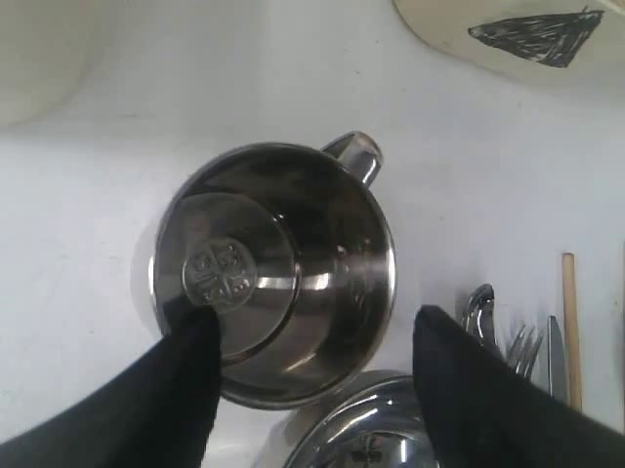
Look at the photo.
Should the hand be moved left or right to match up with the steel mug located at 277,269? Left, I think.
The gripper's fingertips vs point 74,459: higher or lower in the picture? In the picture, the gripper's fingertips appear higher than point 74,459.
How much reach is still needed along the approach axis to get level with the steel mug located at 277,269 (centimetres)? 10.4 centimetres ahead.
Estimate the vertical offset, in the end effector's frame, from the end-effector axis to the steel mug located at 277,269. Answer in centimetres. Go 3.4 centimetres down.
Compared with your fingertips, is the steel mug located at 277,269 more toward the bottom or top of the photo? The steel mug located at 277,269 is nearer the top of the photo than the fingertips.
